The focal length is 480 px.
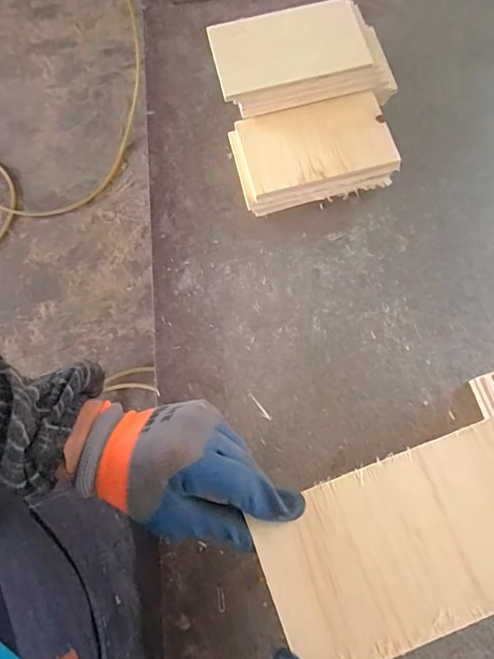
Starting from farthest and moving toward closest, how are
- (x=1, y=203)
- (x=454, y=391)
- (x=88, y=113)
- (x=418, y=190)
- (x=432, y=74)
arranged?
(x=88, y=113)
(x=1, y=203)
(x=432, y=74)
(x=418, y=190)
(x=454, y=391)

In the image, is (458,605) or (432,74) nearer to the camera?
(458,605)

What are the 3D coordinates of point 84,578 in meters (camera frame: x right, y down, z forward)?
(-0.147, 0.225, 0.431)

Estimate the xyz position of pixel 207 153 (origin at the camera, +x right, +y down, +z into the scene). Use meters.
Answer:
(-0.056, -0.248, 0.673)

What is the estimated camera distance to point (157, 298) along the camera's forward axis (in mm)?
613

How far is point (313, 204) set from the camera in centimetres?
63.5

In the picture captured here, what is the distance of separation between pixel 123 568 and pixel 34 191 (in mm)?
1369

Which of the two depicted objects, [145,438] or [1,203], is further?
[1,203]

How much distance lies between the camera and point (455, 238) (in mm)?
616

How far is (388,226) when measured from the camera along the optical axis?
2.052 feet

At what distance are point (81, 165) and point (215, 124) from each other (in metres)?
1.113

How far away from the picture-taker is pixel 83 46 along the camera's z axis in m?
1.821

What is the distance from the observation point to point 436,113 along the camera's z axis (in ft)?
2.255

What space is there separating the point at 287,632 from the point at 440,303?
0.411 metres

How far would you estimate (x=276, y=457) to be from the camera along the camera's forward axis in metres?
0.538

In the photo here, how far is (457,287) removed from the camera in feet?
1.944

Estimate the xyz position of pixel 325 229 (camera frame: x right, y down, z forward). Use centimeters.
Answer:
(10.2, -13.0, 62.3)

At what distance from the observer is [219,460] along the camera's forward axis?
31.8cm

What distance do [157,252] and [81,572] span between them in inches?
15.07

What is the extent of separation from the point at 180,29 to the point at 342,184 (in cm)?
40.9

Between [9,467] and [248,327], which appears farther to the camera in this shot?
[248,327]

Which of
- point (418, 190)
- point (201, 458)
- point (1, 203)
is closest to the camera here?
point (201, 458)

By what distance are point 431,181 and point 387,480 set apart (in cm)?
45.7
